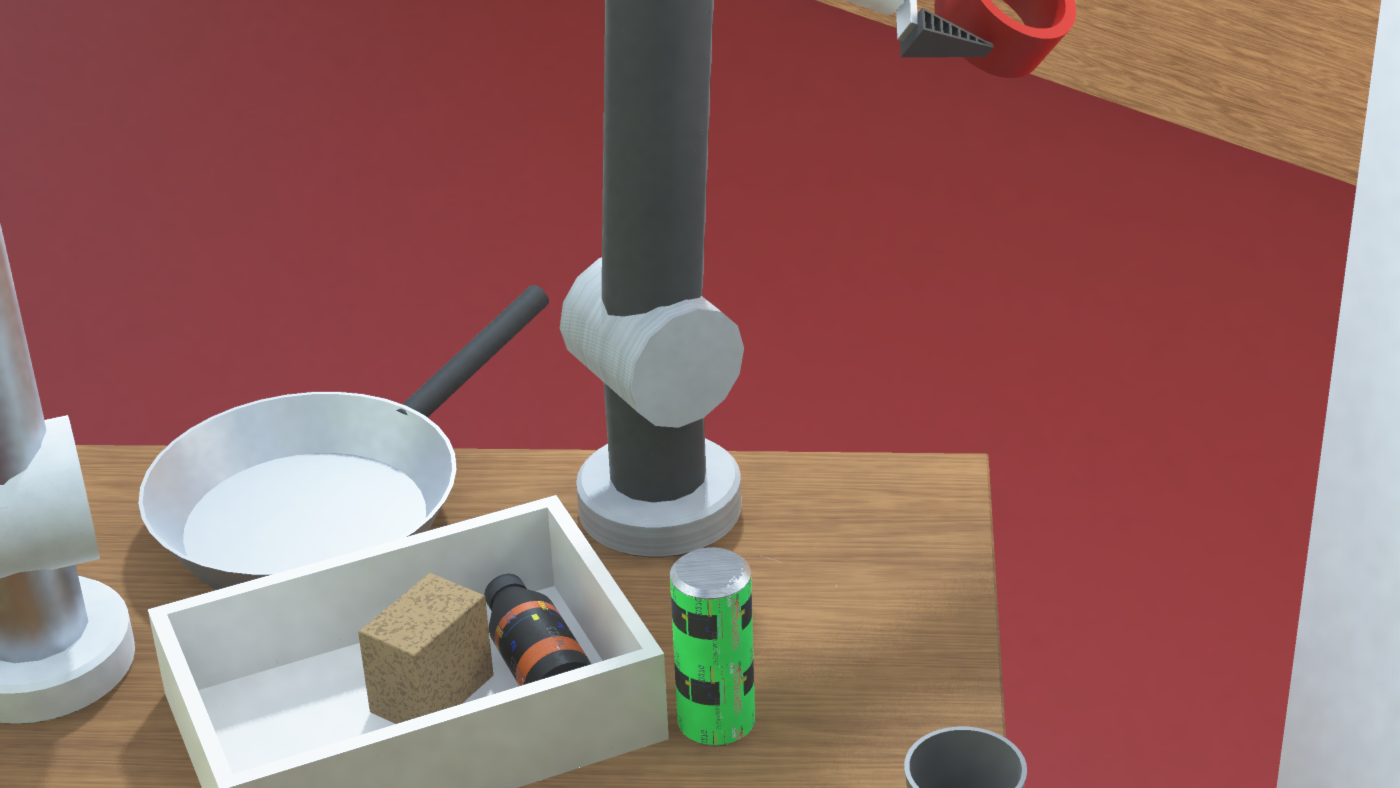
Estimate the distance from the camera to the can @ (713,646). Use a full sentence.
Seen from the camera, the can @ (713,646) lies at a depth of 1.55 m.

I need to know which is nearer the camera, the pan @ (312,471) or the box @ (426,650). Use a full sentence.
Of the pan @ (312,471) and the box @ (426,650), the shallower in depth is the box.

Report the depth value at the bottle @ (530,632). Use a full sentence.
The distance from the camera to the bottle @ (530,632) is 1.63 m.

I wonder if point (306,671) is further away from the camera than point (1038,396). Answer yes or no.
No

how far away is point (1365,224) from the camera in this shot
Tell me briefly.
Point (1365,224) appears at a camera distance of 1.71 m.

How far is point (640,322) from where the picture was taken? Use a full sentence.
From the look of it, point (640,322) is 1.69 m from the camera.

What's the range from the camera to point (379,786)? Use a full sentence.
In this image, the depth of point (379,786) is roughly 1.53 m.

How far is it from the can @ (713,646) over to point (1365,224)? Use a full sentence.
Measured in 3D, the distance from the can @ (713,646) to point (1365,224) is 0.57 m.

